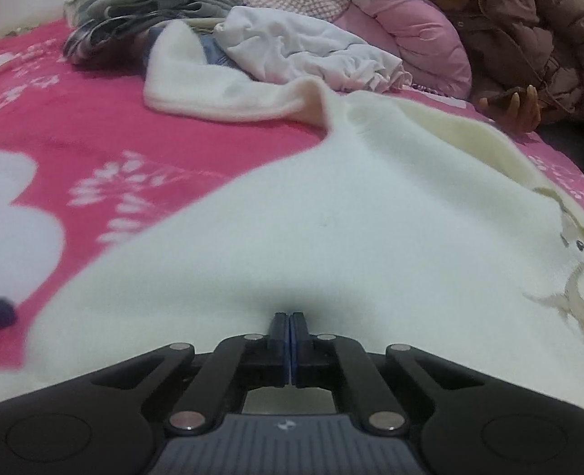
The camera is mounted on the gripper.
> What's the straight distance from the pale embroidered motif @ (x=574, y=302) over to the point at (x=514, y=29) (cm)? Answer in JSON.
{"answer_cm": 59.7}
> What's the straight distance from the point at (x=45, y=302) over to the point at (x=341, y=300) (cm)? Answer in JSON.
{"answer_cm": 14.9}
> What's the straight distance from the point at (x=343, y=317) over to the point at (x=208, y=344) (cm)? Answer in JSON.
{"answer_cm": 6.0}
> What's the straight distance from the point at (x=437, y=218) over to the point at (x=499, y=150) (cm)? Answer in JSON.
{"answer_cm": 13.0}
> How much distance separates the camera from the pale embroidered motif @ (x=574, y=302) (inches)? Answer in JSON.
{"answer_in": 7.6}
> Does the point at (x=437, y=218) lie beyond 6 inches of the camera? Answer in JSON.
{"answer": true}
